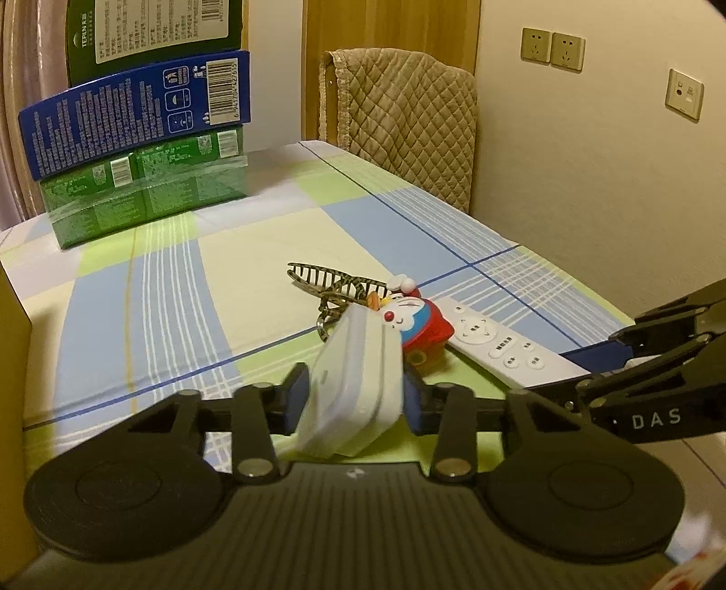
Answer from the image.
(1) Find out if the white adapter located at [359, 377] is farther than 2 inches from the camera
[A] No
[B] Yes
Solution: B
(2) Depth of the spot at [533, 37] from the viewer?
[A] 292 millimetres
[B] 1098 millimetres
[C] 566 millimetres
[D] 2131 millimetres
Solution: C
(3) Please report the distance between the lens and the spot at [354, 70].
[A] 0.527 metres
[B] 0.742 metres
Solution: A
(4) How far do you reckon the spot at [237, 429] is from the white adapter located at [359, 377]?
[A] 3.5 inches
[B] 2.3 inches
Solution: B
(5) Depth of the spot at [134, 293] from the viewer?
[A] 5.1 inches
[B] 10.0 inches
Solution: B
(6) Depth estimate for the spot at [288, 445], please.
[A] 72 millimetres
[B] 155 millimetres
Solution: B
